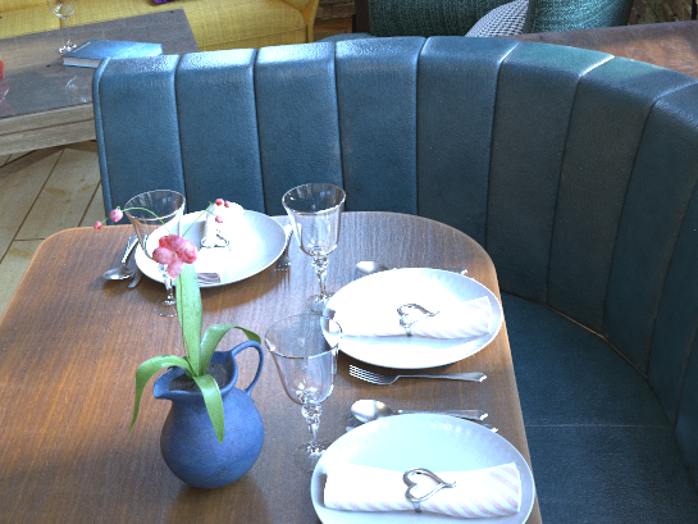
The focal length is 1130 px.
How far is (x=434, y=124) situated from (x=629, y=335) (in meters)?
0.56

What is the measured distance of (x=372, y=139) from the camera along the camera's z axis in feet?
7.74

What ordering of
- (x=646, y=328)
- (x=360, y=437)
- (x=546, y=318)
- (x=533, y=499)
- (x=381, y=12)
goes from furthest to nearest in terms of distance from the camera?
(x=381, y=12) > (x=546, y=318) > (x=646, y=328) > (x=360, y=437) > (x=533, y=499)

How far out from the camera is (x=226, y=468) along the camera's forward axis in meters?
1.42

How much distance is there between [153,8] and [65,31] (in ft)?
1.93

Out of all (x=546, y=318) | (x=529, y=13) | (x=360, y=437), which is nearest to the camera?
(x=360, y=437)

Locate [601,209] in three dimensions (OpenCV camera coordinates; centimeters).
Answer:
(46, -10, 215)

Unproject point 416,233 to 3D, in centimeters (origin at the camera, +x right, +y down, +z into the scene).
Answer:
(12, -5, 201)

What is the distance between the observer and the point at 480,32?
284 cm

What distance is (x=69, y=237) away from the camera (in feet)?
6.85

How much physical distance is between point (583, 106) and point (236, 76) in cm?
70

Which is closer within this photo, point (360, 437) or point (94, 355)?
point (360, 437)

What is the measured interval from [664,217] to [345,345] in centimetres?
65

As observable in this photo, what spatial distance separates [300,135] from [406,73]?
0.83ft

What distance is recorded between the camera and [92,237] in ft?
6.82

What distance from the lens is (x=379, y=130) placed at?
92.7 inches

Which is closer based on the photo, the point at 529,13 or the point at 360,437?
the point at 360,437

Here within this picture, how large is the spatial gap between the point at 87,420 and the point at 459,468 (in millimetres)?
528

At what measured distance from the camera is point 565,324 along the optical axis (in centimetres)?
227

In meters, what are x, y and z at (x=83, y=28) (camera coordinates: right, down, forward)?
(-0.89, -0.78, 3.67)

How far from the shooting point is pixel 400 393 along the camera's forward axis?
1621 mm

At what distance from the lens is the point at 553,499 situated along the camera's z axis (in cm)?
185

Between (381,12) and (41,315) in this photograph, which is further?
(381,12)
